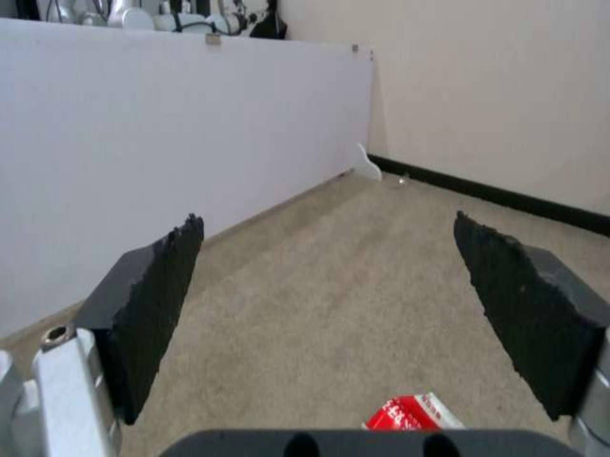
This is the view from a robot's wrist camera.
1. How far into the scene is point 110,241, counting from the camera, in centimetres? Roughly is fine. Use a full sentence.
Seen from the camera, point 110,241 lies at a depth of 65 cm.
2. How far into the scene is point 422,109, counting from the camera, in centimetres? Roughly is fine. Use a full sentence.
Seen from the camera, point 422,109 lies at a depth of 129 cm.
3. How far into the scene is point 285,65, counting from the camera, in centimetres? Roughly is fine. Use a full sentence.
Seen from the camera, point 285,65 lies at a depth of 95 cm.
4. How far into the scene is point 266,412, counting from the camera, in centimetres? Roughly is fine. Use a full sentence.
Seen from the camera, point 266,412 lies at a depth of 48 cm.
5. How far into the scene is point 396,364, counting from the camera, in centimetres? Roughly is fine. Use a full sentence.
Seen from the camera, point 396,364 lies at a depth of 56 cm.
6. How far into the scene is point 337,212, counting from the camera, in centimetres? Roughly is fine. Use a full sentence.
Seen from the camera, point 337,212 lies at a depth of 108 cm.
